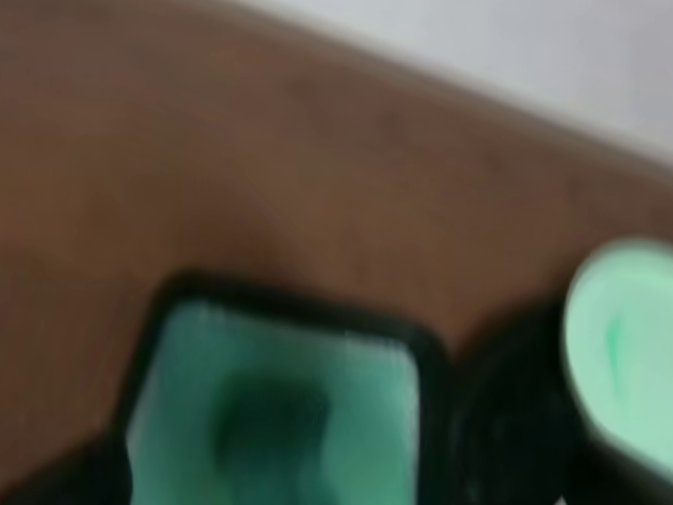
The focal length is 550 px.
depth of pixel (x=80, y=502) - 7.8 cm
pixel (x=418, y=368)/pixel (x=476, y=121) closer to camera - pixel (x=418, y=368)
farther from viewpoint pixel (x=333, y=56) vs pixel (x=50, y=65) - pixel (x=333, y=56)
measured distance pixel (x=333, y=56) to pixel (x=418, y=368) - 36.3 cm
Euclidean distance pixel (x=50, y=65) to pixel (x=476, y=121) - 41.9 cm
